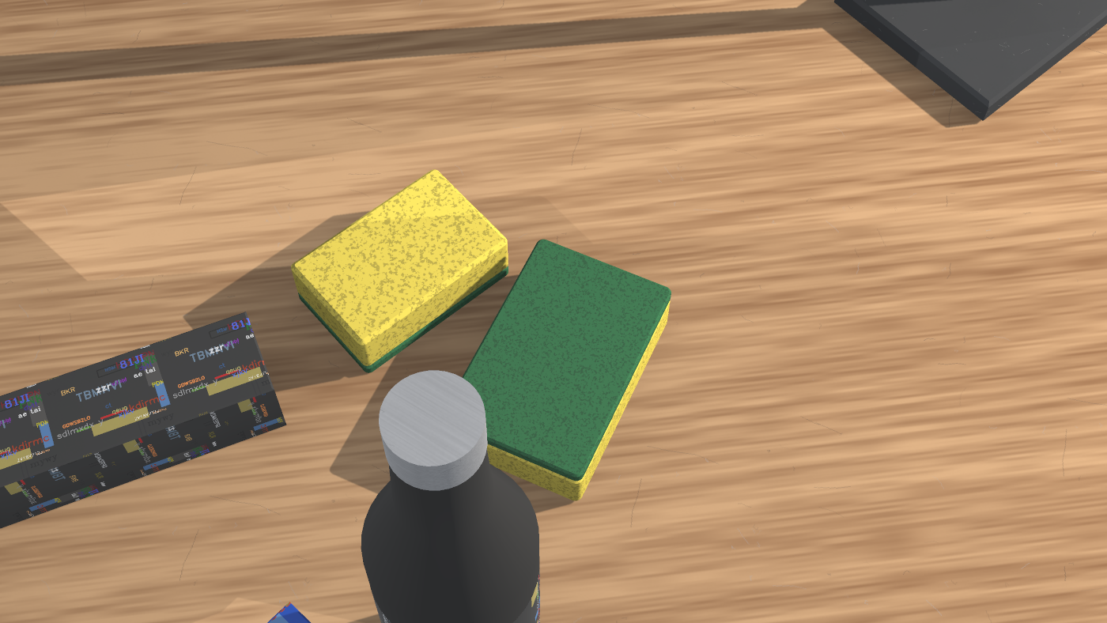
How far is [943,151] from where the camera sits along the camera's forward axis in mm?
744

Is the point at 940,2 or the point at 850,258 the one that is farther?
the point at 940,2

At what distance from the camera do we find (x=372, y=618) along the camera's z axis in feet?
2.032

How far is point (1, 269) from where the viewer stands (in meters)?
0.705

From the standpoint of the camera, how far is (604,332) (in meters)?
0.656

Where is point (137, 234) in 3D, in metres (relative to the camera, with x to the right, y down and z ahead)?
(-0.204, -0.038, 0.716)

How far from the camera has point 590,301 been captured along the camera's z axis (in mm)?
665

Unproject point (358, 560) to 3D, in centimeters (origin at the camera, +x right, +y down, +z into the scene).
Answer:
(-8.4, 10.8, 63.2)

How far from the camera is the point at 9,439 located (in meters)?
0.620

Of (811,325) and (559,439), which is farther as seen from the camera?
(811,325)

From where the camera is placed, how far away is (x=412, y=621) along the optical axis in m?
0.480

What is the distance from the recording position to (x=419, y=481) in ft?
1.356

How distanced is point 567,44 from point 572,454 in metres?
0.253

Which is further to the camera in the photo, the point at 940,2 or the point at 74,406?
the point at 940,2

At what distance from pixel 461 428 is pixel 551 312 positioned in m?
0.256

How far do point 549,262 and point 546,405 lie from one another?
0.243 feet

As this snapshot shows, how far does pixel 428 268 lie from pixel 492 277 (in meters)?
0.036
